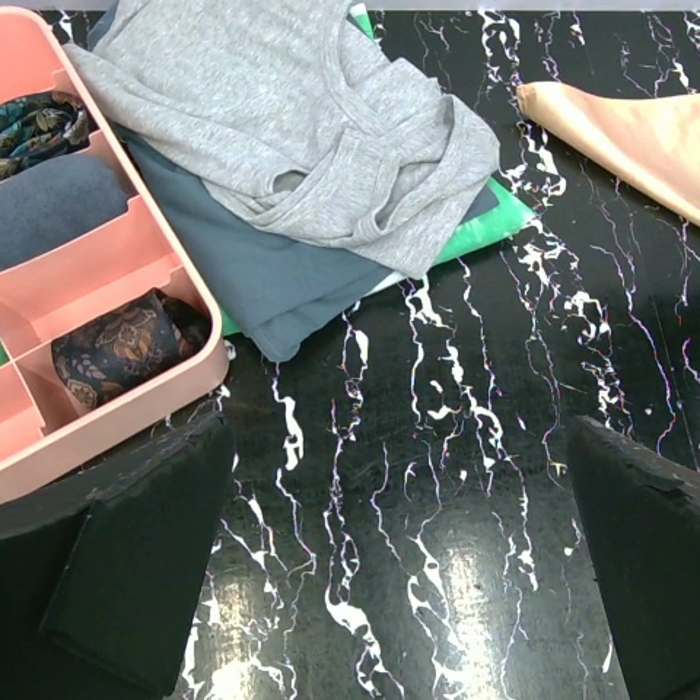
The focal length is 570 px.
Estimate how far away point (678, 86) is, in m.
0.549
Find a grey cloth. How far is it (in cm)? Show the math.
Pixel: (63, 197)
Opposite edges: (17, 175), (53, 247)
Apparent size = √((53 − 17)² + (247 − 175)²) = 80 px
Real size ≈ 4.8 cm
Distance from the camera = focal length × real size / apparent size = 570 × 4.8 / 80 = 34.2 cm
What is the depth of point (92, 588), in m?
0.080
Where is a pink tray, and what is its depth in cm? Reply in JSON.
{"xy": [15, 430], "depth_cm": 38.0}
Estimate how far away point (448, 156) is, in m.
0.428
